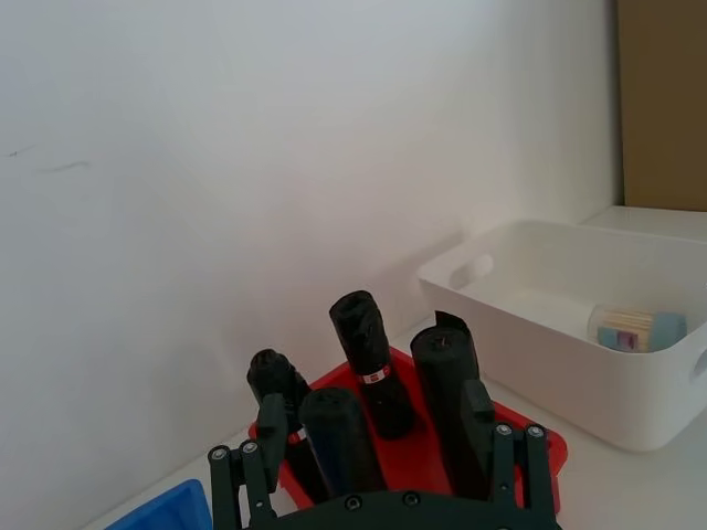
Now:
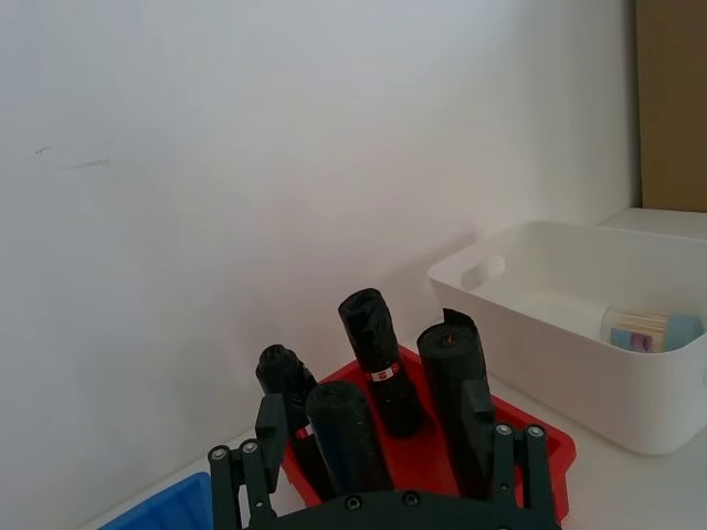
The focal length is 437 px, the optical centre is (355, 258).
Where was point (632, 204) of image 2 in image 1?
[615, 203]
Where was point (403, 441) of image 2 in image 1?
[395, 442]
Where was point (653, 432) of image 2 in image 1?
[641, 429]
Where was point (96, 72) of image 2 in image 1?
[78, 72]
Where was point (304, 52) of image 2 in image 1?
[291, 52]
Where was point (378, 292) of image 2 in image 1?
[369, 294]
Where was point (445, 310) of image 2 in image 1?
[437, 313]
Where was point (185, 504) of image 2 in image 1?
[175, 512]
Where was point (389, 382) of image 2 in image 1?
[380, 384]
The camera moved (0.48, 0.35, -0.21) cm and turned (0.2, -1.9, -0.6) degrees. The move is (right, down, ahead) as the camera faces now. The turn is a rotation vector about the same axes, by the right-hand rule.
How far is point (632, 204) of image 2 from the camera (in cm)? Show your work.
In image 1: (615, 203)
Lens distortion: small
Corrected for the turn = (615, 203) rotated by (-0.2, 1.9, 0.6) degrees = (635, 206)
Parallax in x = 635 − 632 = 3 px, too small to triangulate
Estimated depth ≈ 84.2 cm
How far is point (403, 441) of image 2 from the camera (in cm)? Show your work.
In image 1: (395, 442)
Lens distortion: small
Corrected for the turn = (395, 442) rotated by (-0.2, 1.9, 0.6) degrees = (408, 445)
Parallax in x = 408 − 403 = 5 px, too small to triangulate
Estimated depth ≈ 44.8 cm
